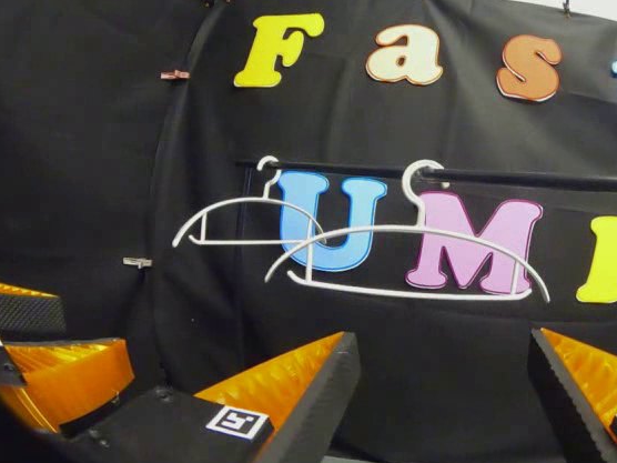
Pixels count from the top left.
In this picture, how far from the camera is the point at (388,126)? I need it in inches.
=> 37.0 inches
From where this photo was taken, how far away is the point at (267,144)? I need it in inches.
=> 42.0 inches
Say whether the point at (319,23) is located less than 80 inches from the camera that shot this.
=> yep
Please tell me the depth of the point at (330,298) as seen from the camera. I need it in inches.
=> 41.4 inches
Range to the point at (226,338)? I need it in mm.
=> 1234 millimeters
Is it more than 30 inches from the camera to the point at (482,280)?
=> yep
